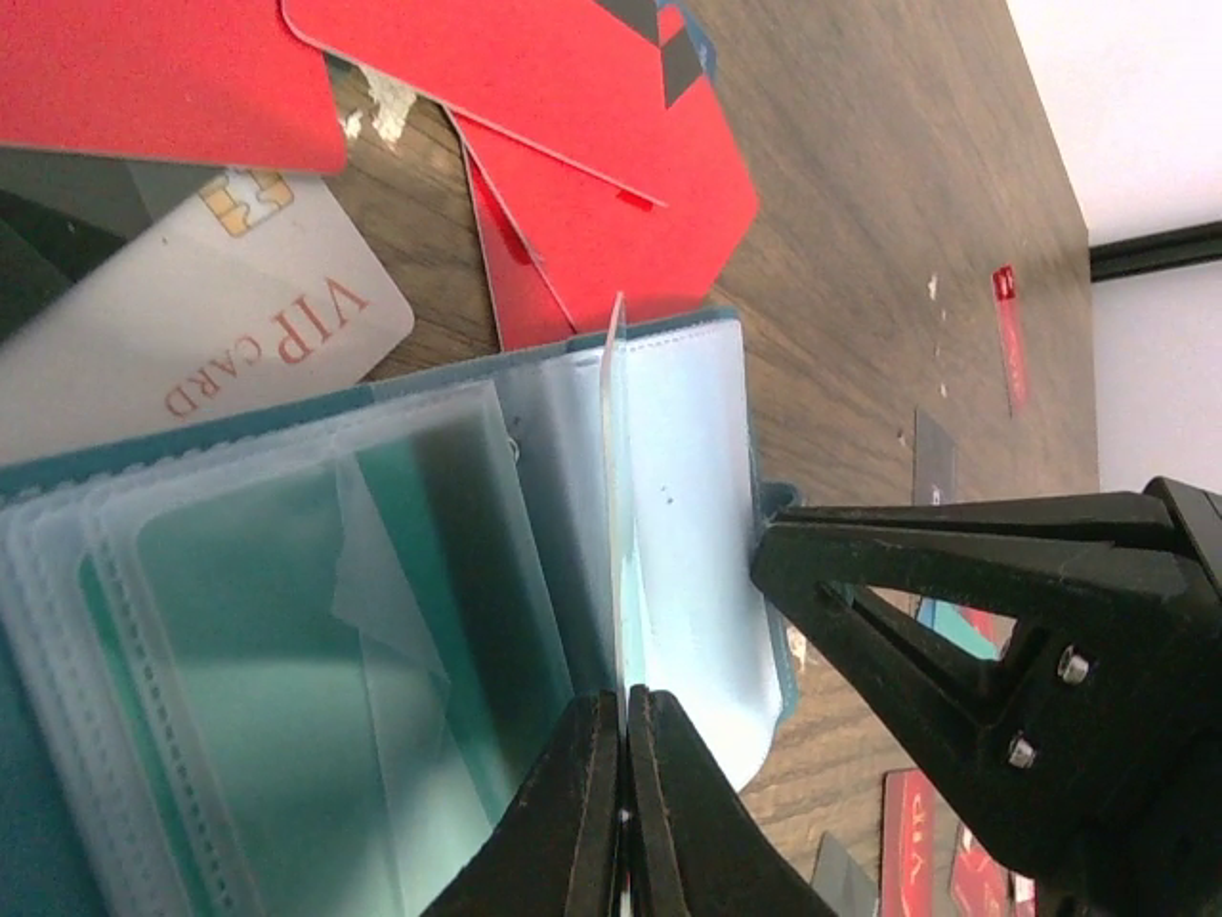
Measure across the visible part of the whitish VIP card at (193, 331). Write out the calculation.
Actual span ≈ 2.4 cm
Edges: (168, 215), (213, 418)
Span in the image = √((213 − 168)² + (418 − 215)²) = 208 px
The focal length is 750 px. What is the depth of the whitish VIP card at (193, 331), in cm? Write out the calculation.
Depth = focal length × actual span / span in the image = 750 × 2.4 / 208 = 8.7 cm
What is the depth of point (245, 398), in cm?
9.2
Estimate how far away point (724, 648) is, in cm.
15.3
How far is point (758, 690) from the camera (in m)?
0.16
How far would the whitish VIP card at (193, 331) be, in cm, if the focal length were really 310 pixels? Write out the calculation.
Depth = focal length × actual span / span in the image = 310 × 2.4 / 208 = 3.6 cm
